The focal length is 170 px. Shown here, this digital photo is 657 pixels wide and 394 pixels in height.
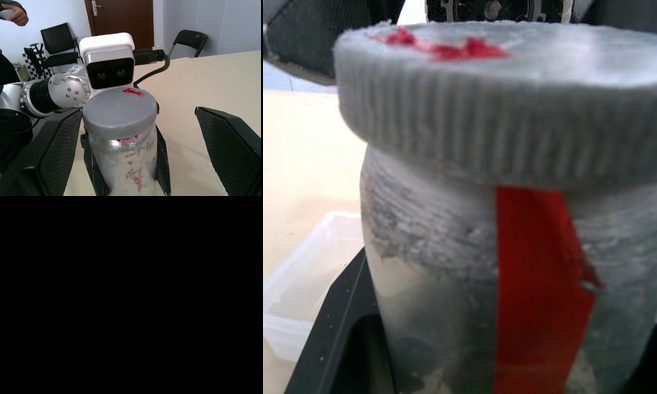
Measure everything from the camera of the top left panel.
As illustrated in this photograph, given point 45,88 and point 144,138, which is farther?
point 45,88

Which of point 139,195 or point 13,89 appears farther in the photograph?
point 13,89

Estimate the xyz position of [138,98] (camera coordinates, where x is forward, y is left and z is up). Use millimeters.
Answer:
(108, -5, -1)

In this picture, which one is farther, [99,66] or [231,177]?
[99,66]

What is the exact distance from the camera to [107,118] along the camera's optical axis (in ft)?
0.30

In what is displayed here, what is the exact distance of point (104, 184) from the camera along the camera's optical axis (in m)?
0.11

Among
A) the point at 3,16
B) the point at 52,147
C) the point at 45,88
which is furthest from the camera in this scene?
the point at 3,16

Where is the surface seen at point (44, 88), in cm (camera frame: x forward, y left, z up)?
(25.1, 13.1, 1.5)

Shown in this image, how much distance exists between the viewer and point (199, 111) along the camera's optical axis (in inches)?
3.89

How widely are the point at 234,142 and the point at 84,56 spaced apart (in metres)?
0.12

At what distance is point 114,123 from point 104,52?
0.225 feet

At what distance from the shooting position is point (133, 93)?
11.8 centimetres

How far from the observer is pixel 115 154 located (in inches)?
3.73

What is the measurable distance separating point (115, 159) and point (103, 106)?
3.2 cm

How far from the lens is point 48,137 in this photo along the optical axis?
0.212ft

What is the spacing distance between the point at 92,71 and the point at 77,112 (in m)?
0.06

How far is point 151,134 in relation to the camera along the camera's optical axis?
10.1 centimetres

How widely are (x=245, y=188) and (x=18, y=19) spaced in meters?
1.01

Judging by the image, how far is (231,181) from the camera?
7.1 cm

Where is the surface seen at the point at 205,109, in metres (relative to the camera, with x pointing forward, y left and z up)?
(0.095, -0.042, -0.007)

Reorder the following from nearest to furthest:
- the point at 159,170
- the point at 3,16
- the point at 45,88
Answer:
the point at 159,170
the point at 45,88
the point at 3,16

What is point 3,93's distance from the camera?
25.9 cm

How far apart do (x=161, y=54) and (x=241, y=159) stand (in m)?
0.10
